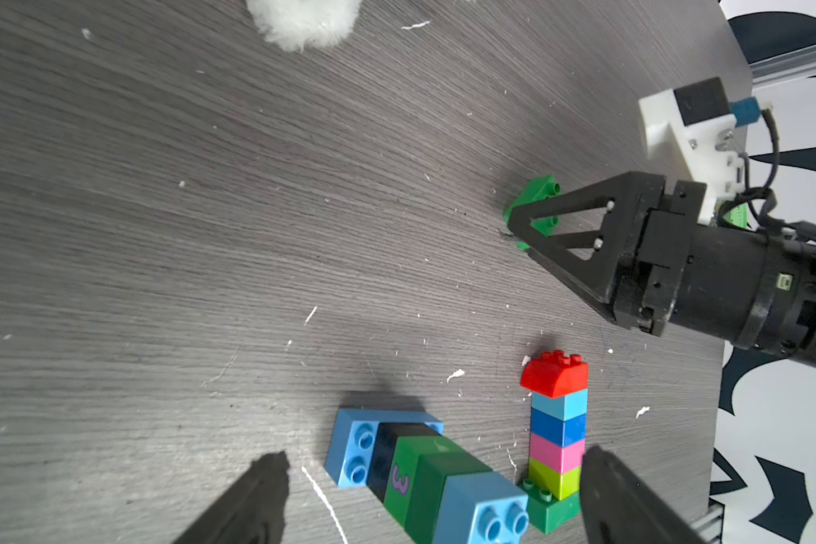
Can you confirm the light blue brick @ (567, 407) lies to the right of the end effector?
Yep.
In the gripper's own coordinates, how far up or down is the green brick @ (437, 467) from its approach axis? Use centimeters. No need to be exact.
Down 6 centimeters.
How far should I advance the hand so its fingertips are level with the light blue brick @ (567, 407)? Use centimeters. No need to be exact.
Approximately 15 centimeters.
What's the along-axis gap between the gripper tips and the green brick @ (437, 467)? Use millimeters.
Roughly 48 millimeters.
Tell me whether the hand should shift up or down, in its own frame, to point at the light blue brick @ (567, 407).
Down.
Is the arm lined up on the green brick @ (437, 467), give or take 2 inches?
Nope.
